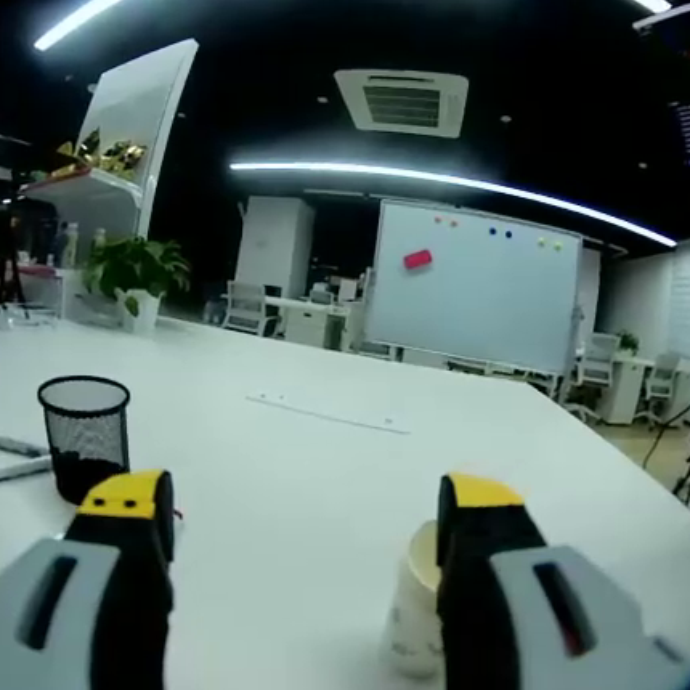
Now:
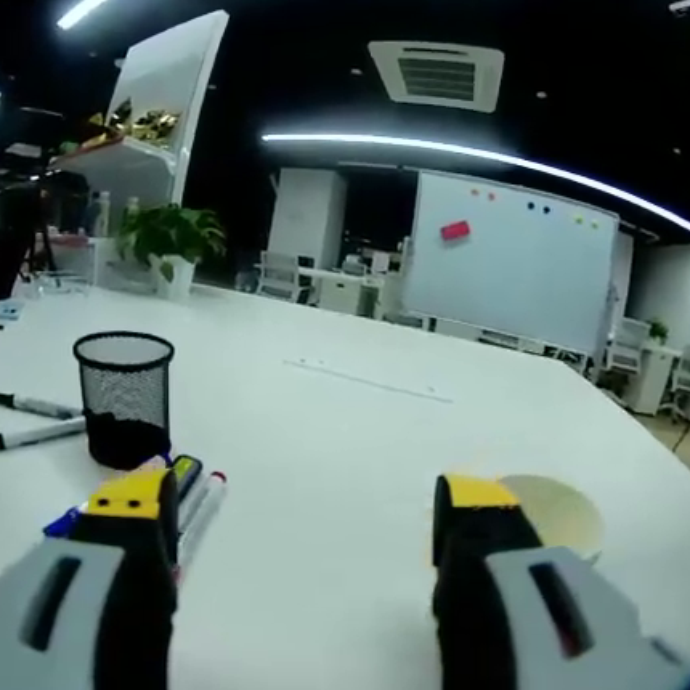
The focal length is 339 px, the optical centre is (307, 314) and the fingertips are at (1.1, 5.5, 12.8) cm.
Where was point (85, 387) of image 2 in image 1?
[50, 429]
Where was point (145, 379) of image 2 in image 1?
[104, 423]
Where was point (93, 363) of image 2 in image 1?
[56, 409]
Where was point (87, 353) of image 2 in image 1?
[50, 399]
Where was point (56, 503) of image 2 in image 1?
[30, 535]
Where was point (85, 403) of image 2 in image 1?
[51, 443]
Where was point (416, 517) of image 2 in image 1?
[376, 550]
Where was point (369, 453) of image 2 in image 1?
[327, 489]
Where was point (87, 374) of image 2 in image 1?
[51, 418]
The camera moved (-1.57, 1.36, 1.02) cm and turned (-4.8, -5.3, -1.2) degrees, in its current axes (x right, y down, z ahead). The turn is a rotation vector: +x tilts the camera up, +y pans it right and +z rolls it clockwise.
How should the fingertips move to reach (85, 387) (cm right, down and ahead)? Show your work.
Match in image 1: (50, 429)
Lens distortion: too large to triangulate
Depth by eye ≈ 21.6 cm
Right of the camera ≈ -17.1 cm
Down from the camera ≈ 5.6 cm
Offset = (right, down, depth) - fingertips = (-17.1, 5.6, 21.6) - (1.1, 5.5, 12.8) = (-18.2, 0.1, 8.8) cm
Between the fingers? no
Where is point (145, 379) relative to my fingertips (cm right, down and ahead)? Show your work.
Match in image 1: (104, 423)
Lens distortion: too large to triangulate
Depth by eye ≈ 22.7 cm
Right of the camera ≈ -12.1 cm
Down from the camera ≈ 4.8 cm
Offset = (right, down, depth) - fingertips = (-12.1, 4.8, 22.7) - (1.1, 5.5, 12.8) = (-13.2, -0.7, 9.9) cm
Between the fingers? no
